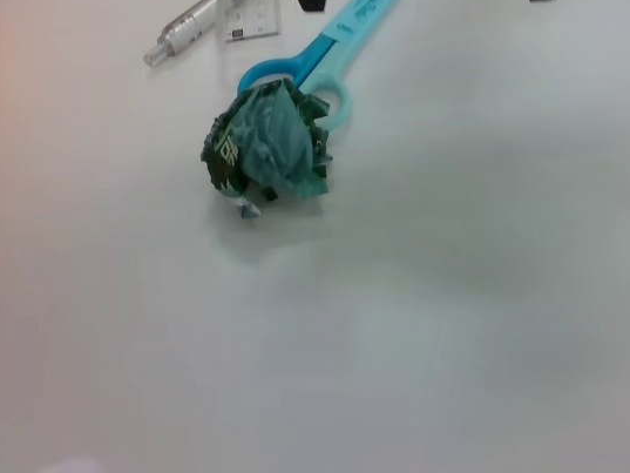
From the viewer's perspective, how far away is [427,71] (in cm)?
33.6

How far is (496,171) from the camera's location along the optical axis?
0.997 ft

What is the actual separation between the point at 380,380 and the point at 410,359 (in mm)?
14

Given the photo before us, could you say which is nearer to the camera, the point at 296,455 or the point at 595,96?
the point at 296,455

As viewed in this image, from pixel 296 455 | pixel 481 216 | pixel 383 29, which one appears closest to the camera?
pixel 296 455

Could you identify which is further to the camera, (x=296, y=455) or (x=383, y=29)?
(x=383, y=29)

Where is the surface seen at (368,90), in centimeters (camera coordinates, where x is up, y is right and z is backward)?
(6.7, 2.5, -33.0)

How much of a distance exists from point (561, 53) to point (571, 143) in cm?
5.4

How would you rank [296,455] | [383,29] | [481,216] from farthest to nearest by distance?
[383,29] > [481,216] > [296,455]

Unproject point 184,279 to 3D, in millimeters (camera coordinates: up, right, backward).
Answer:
(-17, -51, -284)

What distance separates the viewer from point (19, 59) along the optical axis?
13.75 inches

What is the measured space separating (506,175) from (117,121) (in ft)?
0.572

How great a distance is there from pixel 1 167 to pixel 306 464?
0.186 metres

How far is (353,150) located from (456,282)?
76 millimetres

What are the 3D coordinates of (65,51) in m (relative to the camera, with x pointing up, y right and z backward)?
(0.090, -0.121, -0.351)

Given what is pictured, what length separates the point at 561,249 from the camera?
28.3cm

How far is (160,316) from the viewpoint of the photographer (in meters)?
0.276

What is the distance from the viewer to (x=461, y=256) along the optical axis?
28.3cm

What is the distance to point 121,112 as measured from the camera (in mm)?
330

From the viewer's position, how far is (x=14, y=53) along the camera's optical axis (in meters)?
0.352

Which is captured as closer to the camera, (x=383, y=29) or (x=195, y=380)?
(x=195, y=380)

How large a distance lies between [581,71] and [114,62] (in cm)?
22.0

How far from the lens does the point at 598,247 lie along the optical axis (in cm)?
28.3
